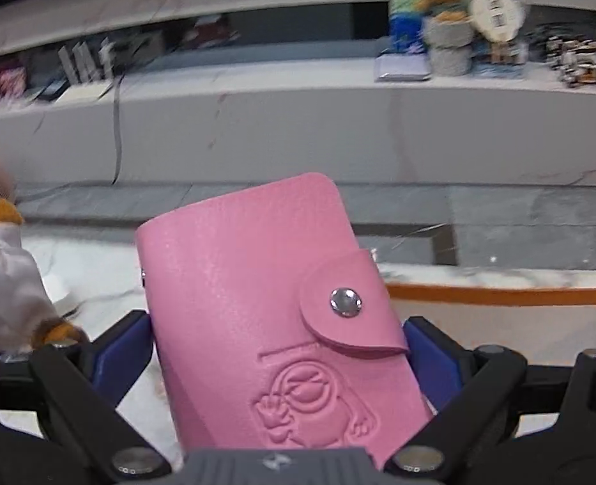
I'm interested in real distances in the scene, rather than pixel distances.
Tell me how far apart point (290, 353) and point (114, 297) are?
1.432 ft

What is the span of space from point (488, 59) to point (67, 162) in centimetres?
142.8

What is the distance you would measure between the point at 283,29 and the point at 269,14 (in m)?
0.069

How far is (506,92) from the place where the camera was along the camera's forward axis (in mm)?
1156

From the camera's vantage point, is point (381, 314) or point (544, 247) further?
point (544, 247)

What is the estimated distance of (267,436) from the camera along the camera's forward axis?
11.5cm

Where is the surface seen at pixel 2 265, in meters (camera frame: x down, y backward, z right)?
(0.010, -0.143, -0.101)

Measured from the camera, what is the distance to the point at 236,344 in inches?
4.88

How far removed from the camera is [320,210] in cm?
14.1

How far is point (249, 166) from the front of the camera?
4.746 ft

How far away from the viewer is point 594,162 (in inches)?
47.65

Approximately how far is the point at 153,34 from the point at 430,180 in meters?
1.042

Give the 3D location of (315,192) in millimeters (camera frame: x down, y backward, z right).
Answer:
(-15, -144, 5)

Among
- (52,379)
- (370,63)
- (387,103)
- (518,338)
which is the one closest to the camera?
(52,379)

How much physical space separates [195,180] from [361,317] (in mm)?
1444

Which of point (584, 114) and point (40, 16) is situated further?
point (40, 16)

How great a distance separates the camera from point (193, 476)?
0.054m

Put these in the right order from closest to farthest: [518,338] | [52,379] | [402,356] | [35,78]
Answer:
1. [52,379]
2. [402,356]
3. [518,338]
4. [35,78]

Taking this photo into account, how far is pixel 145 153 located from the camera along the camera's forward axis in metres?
1.479

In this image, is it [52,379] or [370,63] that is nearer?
[52,379]

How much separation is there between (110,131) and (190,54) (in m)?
0.392

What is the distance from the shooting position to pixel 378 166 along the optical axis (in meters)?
1.368

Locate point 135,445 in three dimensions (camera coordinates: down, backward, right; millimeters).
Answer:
(29, -62, -23)
